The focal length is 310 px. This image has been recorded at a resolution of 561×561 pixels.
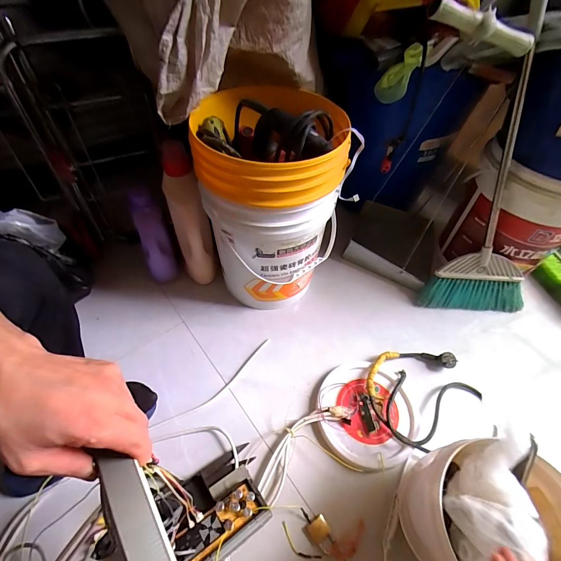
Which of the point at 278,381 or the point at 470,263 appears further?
the point at 470,263

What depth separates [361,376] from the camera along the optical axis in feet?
2.416

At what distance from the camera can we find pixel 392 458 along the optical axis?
0.634 m

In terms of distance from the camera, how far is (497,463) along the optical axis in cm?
43.5

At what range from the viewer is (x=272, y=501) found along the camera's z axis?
1.949ft

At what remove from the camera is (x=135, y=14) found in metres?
0.476

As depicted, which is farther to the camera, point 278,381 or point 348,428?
point 278,381

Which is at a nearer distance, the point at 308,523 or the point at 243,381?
the point at 308,523

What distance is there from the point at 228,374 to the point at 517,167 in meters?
0.797

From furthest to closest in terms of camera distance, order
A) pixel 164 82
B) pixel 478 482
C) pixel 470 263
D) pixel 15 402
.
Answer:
1. pixel 470 263
2. pixel 164 82
3. pixel 478 482
4. pixel 15 402

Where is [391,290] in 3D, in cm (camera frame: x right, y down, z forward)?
(33.3, 2.9, 91.9)

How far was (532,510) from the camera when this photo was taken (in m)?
0.409

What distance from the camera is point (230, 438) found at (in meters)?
0.648

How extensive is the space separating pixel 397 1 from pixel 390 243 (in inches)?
27.69

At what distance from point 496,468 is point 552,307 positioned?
72.6cm

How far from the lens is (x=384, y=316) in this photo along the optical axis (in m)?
0.863

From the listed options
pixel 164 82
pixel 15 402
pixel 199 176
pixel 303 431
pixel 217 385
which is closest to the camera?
pixel 15 402

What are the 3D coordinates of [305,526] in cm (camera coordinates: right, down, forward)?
(4.6, 45.8, 57.3)

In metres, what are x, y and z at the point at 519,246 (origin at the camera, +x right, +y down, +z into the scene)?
(0.607, -0.085, 0.781)

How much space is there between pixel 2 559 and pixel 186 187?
0.746 m

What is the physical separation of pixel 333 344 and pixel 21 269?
644mm

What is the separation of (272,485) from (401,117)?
0.829 meters

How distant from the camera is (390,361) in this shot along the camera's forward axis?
77.6cm
